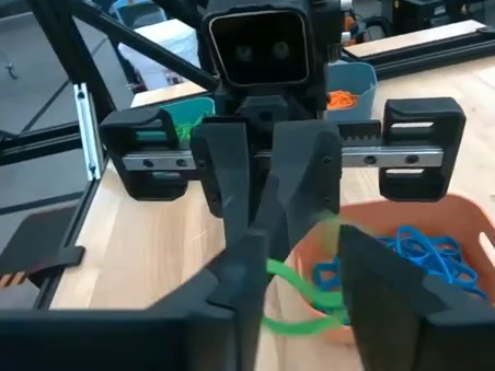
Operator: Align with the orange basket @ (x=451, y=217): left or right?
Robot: Right
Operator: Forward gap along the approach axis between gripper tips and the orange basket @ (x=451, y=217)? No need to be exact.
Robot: Approximately 18 cm
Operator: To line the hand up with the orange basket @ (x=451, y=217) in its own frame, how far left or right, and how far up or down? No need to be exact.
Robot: 14 cm to the right, 9 cm down
